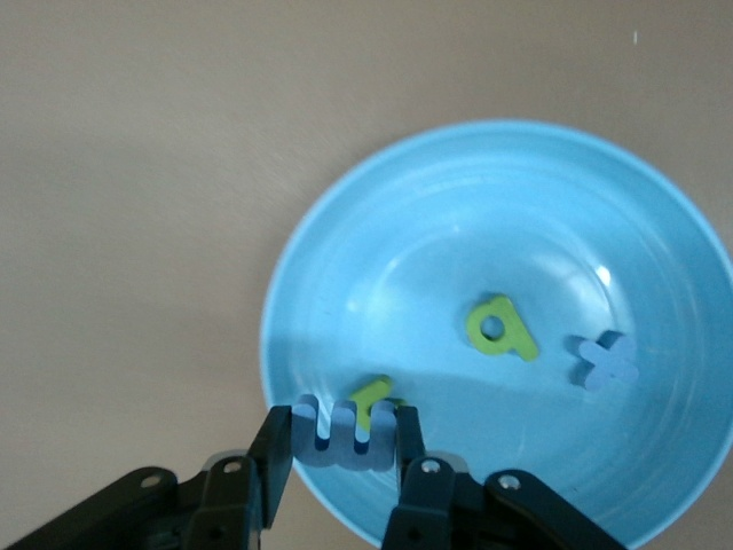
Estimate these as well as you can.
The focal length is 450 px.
(1) Please identify which of the pale blue letter located at (345, 432) and the surface at (548, 44) is nearest the camera.
Solution: The pale blue letter located at (345, 432)
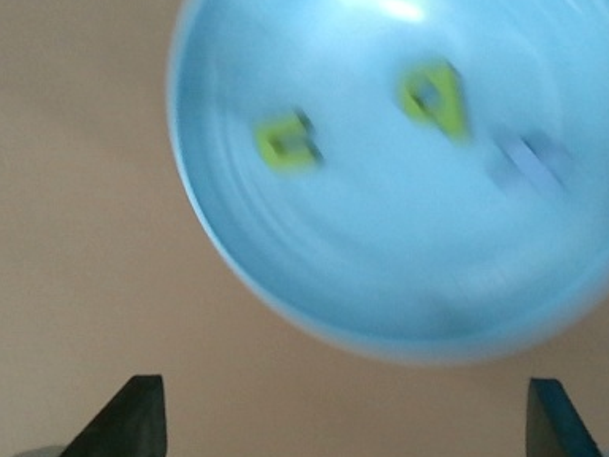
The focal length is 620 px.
(2) Please identify which of the blue plate located at (595, 268) and the surface at (84, 43) is nearest the camera.
Solution: The blue plate located at (595, 268)
